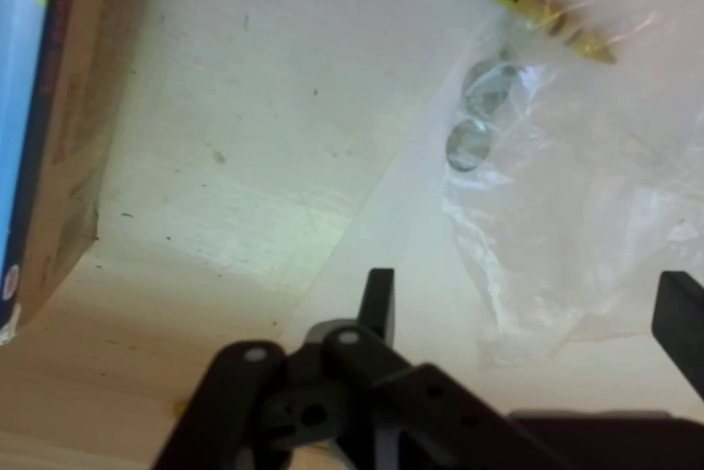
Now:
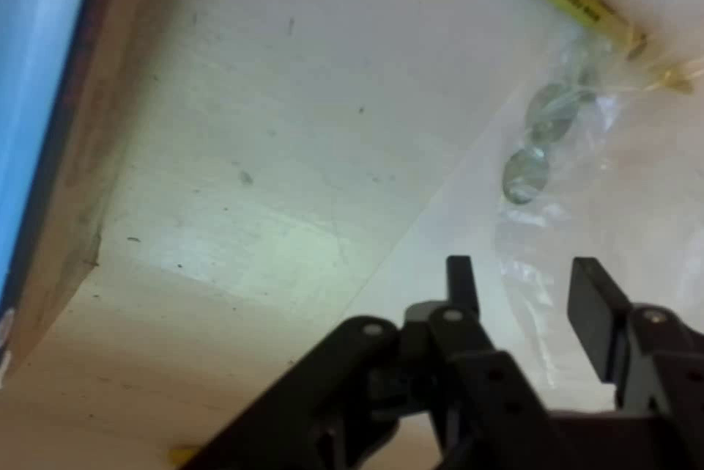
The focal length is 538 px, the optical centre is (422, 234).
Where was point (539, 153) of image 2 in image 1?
[480, 126]
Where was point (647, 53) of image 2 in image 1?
[566, 28]
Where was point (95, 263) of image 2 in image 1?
[95, 237]
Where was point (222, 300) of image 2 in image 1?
[208, 267]
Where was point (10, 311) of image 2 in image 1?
[15, 267]
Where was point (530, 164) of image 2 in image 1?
[468, 135]
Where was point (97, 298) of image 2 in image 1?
[99, 268]
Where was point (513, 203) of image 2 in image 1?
[458, 171]
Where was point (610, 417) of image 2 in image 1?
on the gripper
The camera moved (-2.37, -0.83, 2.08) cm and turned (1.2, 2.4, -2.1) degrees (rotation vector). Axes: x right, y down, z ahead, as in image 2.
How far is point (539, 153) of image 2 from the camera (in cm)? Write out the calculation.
In image 1: (480, 126)
Lens distortion: small
Without the rotation = (480, 126) rotated by (-1.2, -2.4, 2.1) degrees = (461, 140)
Shift in x = 461 − 539 = -78 px
Pixels from centre = 461 − 422 = 39 px
Depth = (focal length × move right − pixels from centre × move ahead) ÷ shift = (538 × (-2.37) − 39 × 2.08) ÷ (-78) = (-1275.06 − 81.12) ÷ (-78) = -1356.18 ÷ (-78) = 17.4 cm
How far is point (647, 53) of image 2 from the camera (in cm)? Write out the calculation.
In image 1: (566, 28)
Lens distortion: small
Without the rotation = (566, 28) rotated by (-1.2, -2.4, 2.1) degrees = (548, 48)
Shift in x = 548 − 647 = -99 px
Pixels from centre = 548 − 422 = 126 px
Depth = (focal length × move right − pixels from centre × move ahead) ÷ shift = (538 × (-2.37) − 126 × 2.08) ÷ (-99) = (-1275.06 − 262.08) ÷ (-99) = -1537.14 ÷ (-99) = 15.5 cm
